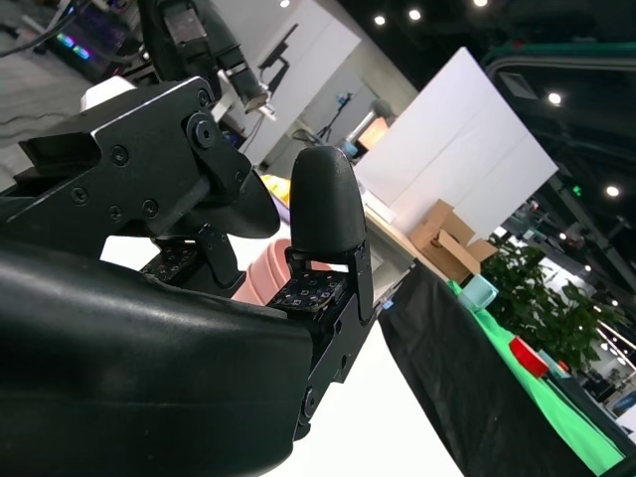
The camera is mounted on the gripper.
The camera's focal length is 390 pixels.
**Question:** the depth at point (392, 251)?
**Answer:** 202 centimeters

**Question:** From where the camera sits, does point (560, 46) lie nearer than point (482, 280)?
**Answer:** No

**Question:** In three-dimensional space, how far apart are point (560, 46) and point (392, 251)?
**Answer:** 232 centimeters

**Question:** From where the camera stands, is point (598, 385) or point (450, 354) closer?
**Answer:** Point (450, 354)

